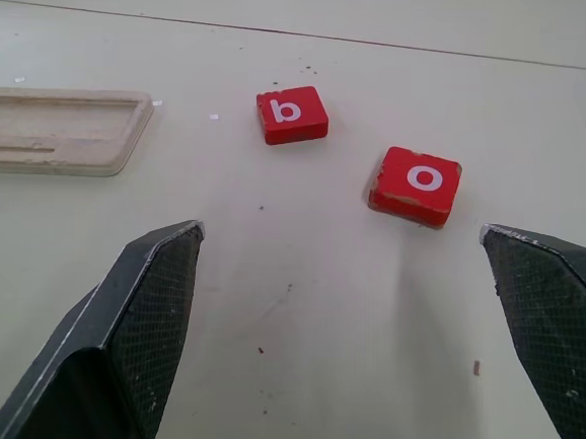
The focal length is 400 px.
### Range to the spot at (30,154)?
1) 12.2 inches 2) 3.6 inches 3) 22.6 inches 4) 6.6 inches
4

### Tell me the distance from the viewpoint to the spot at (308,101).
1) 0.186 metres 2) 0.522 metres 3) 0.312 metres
1

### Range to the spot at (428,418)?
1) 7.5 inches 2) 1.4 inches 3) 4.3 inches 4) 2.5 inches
3

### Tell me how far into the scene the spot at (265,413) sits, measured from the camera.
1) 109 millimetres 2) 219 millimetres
1

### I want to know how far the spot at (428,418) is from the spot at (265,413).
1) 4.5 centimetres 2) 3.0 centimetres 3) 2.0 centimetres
1

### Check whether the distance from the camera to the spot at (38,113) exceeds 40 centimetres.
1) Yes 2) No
2

